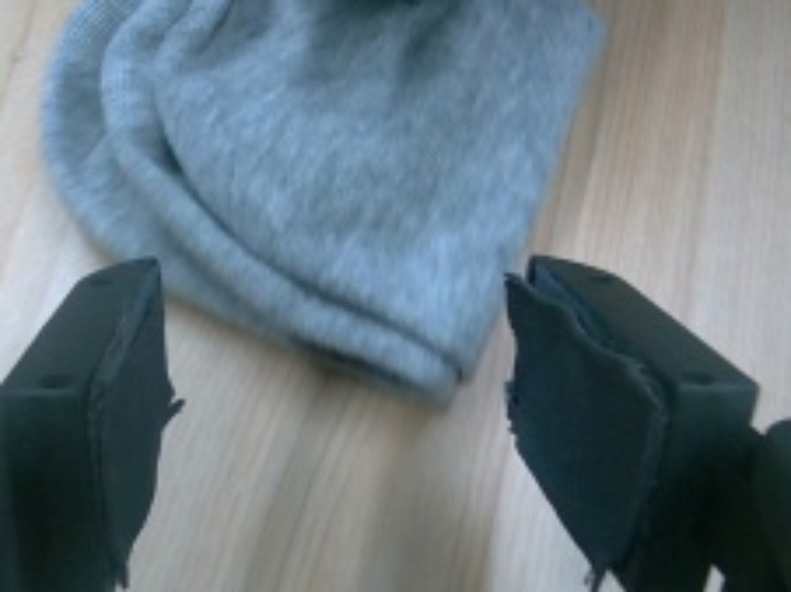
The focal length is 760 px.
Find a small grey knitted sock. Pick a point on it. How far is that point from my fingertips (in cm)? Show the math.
Where the fingertips would meet: pixel (362, 350), depth ≈ 11.2 cm
Small grey knitted sock: pixel (306, 134), depth ≈ 14.2 cm
Forward = object depth − fingertip depth = 14.2 − 11.2 = 3.0 cm
Right of the fingertips ≈ -0.8 cm
Down from the fingertips ≈ -4.0 cm
Distance = √(forward² + right² + down²) = √(3.0² + (-0.8)² + (-4.0)²) = 5.1 cm
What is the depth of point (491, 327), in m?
0.128
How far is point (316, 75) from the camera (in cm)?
14.9
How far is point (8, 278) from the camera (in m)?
0.150
